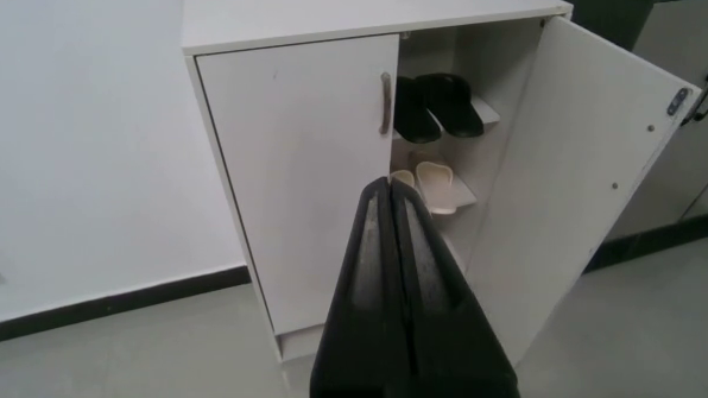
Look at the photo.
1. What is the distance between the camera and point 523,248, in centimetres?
72.2cm.
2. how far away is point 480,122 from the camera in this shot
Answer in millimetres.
677mm.
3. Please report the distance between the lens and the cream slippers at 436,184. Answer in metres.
0.868m.
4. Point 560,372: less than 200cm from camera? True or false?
True.
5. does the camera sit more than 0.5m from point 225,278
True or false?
True.
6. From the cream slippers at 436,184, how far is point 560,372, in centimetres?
57.1cm.
